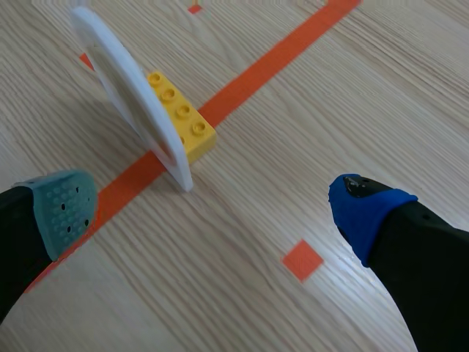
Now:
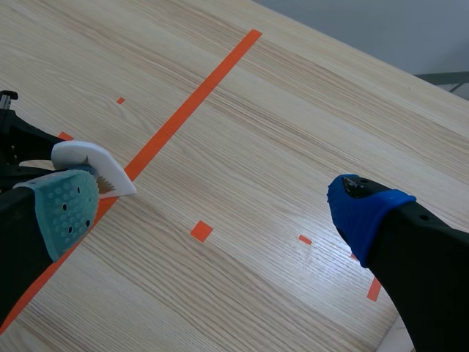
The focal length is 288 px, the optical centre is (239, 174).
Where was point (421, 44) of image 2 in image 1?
out of view
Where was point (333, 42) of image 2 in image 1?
out of view
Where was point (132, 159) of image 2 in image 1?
[199, 107]
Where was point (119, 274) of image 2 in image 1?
[146, 307]
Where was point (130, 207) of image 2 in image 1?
[183, 188]
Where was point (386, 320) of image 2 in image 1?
out of view
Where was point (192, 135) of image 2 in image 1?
[305, 84]
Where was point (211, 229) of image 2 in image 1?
[319, 259]
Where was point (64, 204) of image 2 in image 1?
on the gripper
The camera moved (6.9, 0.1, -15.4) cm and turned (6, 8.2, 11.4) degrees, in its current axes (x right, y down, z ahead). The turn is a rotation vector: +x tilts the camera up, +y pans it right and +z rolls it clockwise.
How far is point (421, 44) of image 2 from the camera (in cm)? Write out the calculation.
Match in image 1: out of view, so can't triangulate
Estimated depth ≈ 122.1 cm
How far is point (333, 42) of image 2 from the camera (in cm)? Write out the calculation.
Match in image 1: out of view, so can't triangulate
Estimated depth ≈ 48.5 cm
